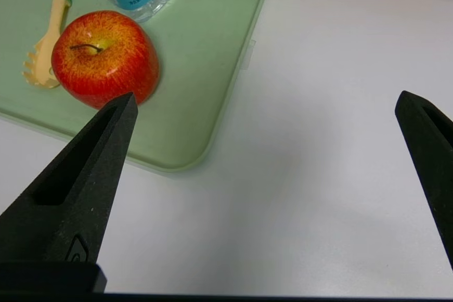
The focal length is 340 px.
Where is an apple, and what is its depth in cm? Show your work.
Position in the image: (105, 64)
Opposite edges: (52, 65), (155, 52)
Span in the image = sqrt((155 - 52)^2 + (65 - 52)^2) = 104 px
True span ≈ 7.7 cm
Depth = focal length * true span / span in the image = 340 * 7.7 / 104 = 25.2 cm
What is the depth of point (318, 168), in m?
0.273
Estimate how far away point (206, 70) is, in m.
0.310
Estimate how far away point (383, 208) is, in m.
0.258
